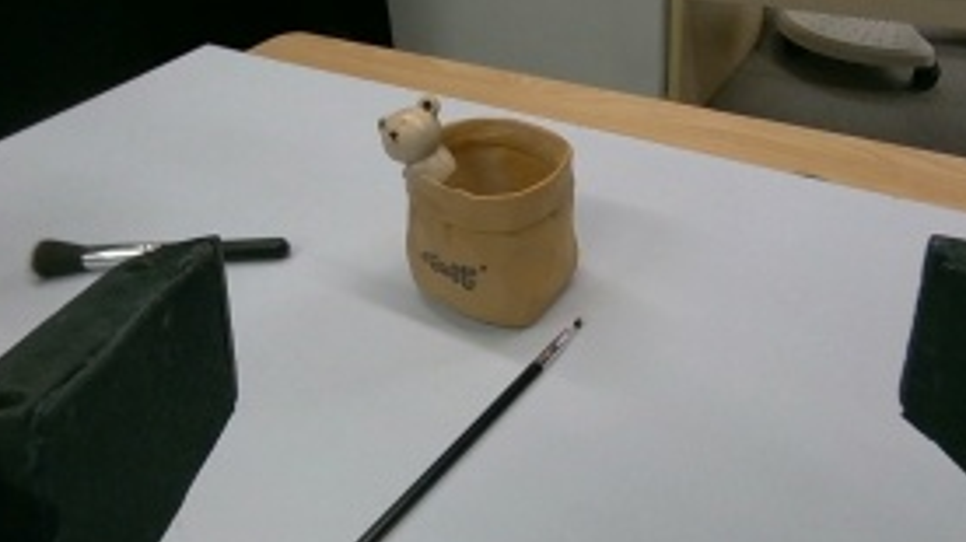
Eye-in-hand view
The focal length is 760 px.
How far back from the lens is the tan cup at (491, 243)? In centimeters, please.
Around 33 cm.
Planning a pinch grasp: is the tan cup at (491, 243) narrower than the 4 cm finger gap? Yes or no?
no
